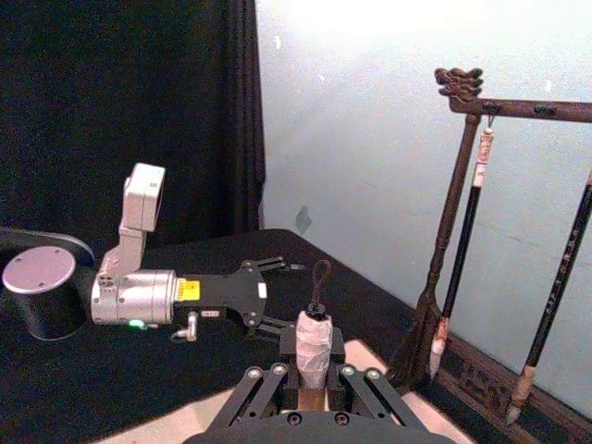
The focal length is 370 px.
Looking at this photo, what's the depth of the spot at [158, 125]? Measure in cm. roughly 87.2 centimetres
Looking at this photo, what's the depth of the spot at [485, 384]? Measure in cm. roughly 34.6 centimetres
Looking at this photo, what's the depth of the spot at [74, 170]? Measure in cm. roughly 81.3 centimetres
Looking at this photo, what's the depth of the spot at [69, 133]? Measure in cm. roughly 78.6 centimetres
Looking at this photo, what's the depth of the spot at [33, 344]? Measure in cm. roughly 49.4 centimetres
